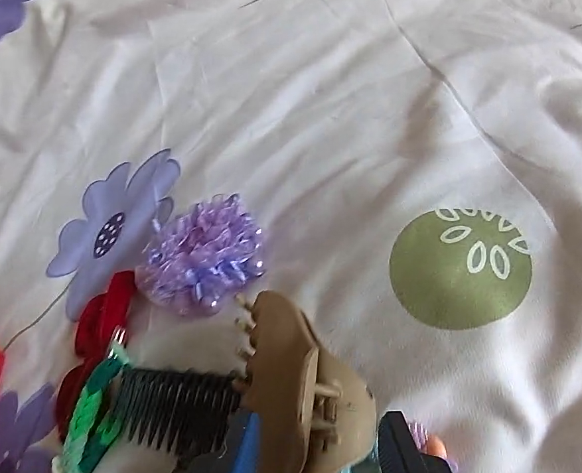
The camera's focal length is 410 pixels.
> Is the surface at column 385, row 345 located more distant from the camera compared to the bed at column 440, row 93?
no
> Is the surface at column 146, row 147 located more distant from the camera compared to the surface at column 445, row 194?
yes
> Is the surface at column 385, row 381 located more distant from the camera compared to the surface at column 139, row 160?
no
